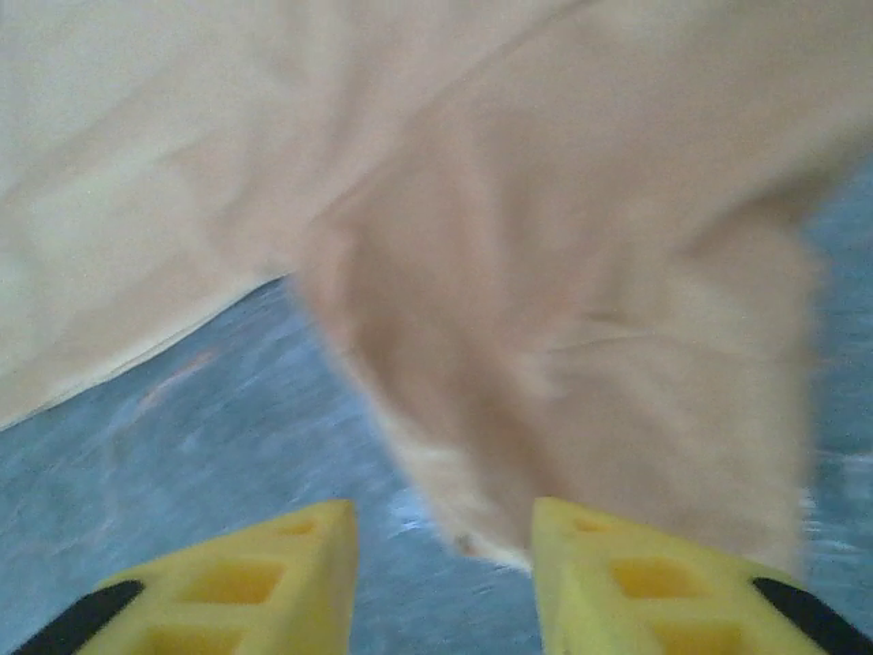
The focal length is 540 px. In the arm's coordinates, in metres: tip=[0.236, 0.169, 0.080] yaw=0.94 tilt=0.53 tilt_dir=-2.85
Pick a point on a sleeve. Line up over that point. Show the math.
Sleeve: pixel (423, 341)
Spot straight below the gripper: (541, 417)
Gap right in the image ≈ -0.037 m
Gap up in the image ≈ 0.019 m
Image right, in the arm's axes = (cos(yaw), sin(yaw)) = (cos(0.94), sin(0.94)) = (0.590, 0.808)
Image up, in the arm's axes = (-sin(yaw), cos(yaw)) = (-0.808, 0.590)
Move = gap right * image right + gap up * image up = -0.037 * (0.590, 0.808) + 0.019 * (-0.808, 0.590) = (-0.037, -0.019) m
New position = tip + move = (0.236, 0.169) + (-0.037, -0.019) = (0.199, 0.150) m
Length of the move = sqrt((-0.037)^2 + (-0.019)^2) = 0.042 m
Lined up before moving (within 0.02 m)? 0.042 >= 0.02, so no
